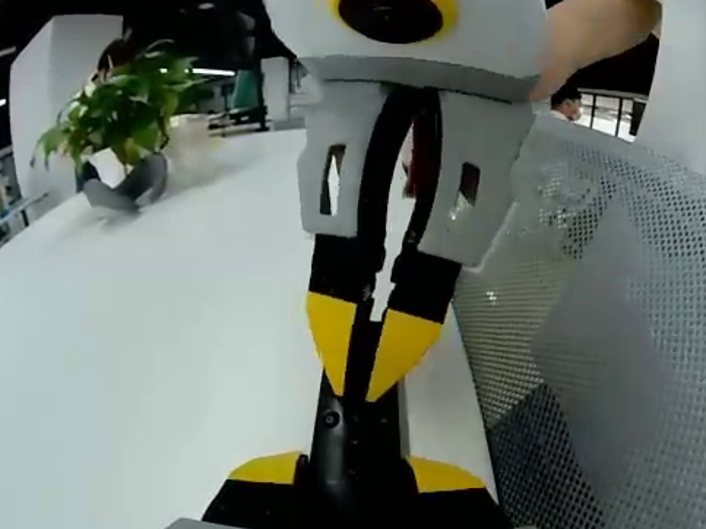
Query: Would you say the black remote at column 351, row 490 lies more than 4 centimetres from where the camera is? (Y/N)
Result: Y
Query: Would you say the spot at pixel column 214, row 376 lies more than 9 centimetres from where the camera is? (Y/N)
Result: Y
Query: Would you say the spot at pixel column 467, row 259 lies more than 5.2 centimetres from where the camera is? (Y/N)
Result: Y
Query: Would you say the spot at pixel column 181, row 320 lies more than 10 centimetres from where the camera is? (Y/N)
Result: Y
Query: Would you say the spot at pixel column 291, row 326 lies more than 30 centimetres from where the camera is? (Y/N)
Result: N
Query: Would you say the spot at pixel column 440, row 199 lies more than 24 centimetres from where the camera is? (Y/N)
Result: N
